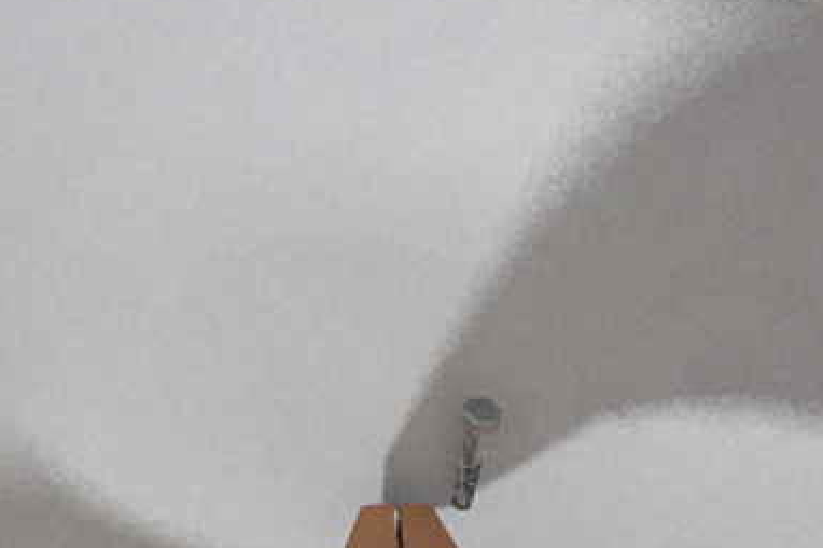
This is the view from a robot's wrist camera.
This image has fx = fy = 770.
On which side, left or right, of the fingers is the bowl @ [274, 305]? left
